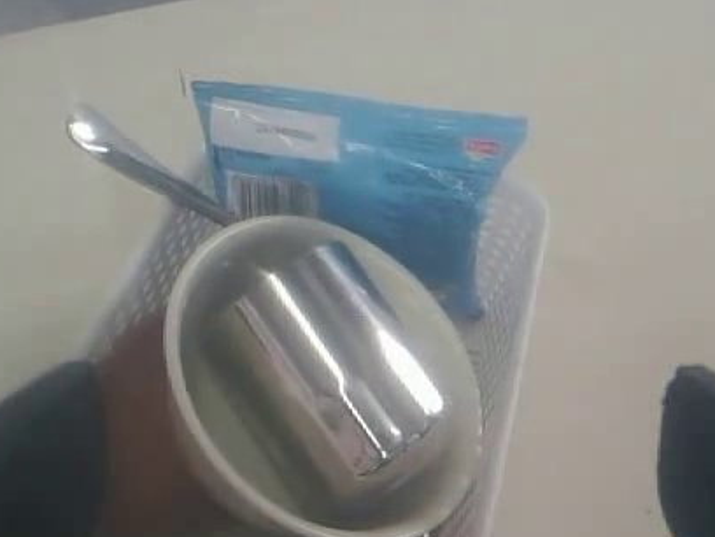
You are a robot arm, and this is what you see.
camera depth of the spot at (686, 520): 11.3cm
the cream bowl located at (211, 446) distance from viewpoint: 27.1cm
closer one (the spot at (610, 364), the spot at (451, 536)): the spot at (451, 536)
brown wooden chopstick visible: N
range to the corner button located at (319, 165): corner button not found
